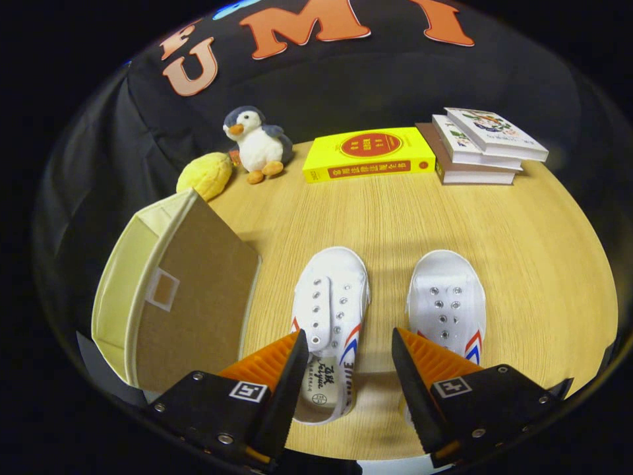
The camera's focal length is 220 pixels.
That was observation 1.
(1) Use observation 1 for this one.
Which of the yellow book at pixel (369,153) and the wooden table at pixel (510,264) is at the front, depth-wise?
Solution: wooden table
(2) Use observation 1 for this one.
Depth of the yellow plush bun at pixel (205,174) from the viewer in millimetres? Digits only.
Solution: 492
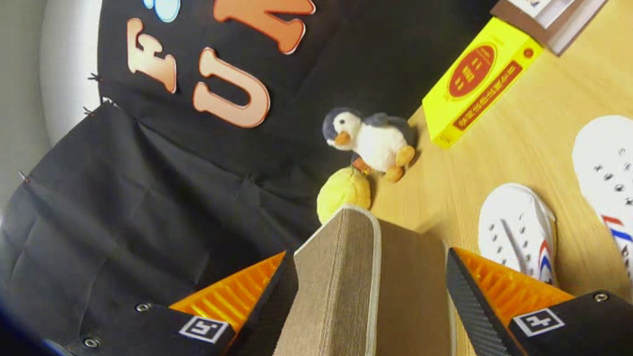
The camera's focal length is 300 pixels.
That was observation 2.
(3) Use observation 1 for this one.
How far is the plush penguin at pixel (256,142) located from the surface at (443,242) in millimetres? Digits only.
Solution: 462
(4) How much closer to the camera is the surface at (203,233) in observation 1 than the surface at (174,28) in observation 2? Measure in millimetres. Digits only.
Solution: 590
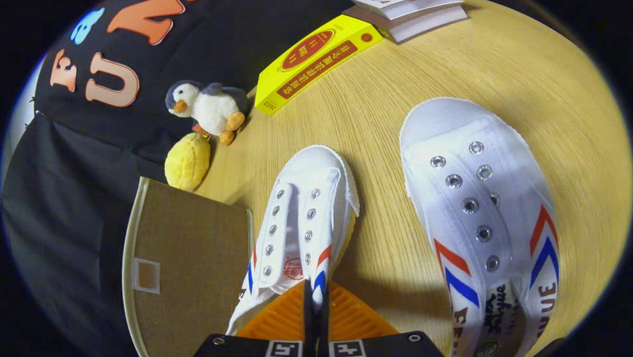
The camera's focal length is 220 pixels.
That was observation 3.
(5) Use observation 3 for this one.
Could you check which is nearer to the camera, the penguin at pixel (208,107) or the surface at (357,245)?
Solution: surface at (357,245)
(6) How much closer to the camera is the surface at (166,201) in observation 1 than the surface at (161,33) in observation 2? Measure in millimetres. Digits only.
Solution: 617
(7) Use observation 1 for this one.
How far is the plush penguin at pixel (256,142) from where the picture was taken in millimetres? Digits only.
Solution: 457
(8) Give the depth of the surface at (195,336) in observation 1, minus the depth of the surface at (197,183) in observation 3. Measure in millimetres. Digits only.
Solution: -350
